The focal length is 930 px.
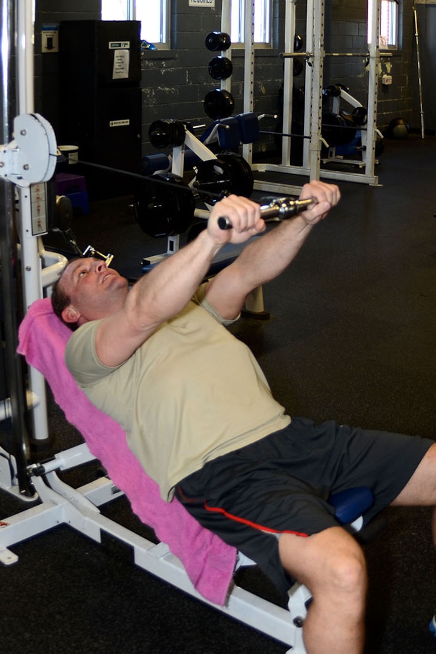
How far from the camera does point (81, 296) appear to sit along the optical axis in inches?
73.2

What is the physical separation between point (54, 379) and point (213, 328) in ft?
1.31

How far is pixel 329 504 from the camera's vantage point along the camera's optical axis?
1682mm

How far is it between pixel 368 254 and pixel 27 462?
10.6ft

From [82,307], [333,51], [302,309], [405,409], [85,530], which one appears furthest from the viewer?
[333,51]

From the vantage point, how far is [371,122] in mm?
7273

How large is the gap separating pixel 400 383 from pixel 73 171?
3.76m

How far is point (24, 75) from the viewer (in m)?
2.10

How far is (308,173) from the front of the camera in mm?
7071

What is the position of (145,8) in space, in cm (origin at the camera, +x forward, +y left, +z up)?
(721, 57, 251)

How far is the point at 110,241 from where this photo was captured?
210 inches

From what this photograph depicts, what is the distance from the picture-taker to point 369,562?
86.1 inches

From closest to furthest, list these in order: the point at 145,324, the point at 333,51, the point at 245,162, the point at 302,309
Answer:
the point at 145,324 → the point at 302,309 → the point at 245,162 → the point at 333,51

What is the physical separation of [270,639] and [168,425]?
54cm

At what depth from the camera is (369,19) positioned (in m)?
7.31

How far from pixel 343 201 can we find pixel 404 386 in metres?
3.81

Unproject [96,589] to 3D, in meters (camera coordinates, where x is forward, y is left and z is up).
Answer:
(2.06, 0.27, -0.58)

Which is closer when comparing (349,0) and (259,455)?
(259,455)

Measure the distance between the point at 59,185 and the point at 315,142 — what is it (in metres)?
1.92

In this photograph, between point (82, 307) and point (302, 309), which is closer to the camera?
point (82, 307)

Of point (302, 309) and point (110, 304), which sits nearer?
point (110, 304)

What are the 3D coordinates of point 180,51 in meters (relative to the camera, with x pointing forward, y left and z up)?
(7.42, 0.31, 2.23)

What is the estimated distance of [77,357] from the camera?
1745mm
